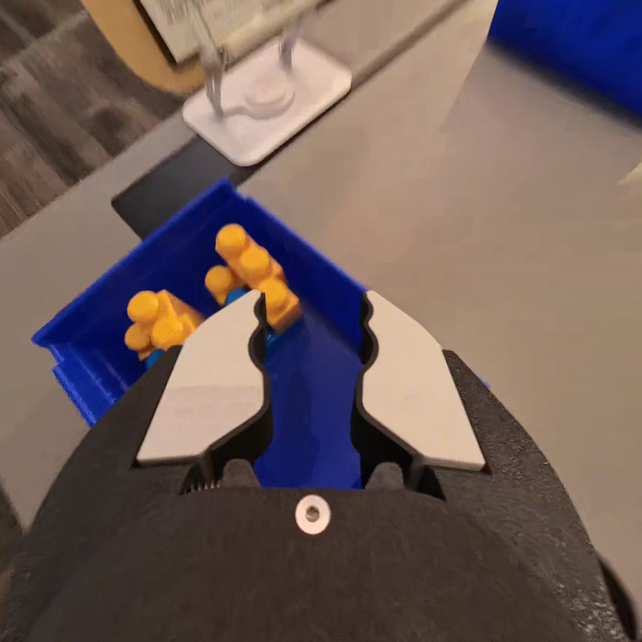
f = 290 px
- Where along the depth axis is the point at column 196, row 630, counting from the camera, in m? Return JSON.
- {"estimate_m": 0.039}
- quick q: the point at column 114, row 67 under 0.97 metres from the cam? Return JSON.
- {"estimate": false}
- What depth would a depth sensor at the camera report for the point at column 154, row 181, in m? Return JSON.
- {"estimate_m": 0.393}
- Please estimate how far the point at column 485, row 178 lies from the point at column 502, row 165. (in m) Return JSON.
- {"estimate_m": 0.030}
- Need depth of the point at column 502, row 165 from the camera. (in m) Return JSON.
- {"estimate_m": 0.366}
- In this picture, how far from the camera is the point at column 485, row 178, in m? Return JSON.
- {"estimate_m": 0.363}
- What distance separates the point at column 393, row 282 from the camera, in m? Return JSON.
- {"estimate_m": 0.332}
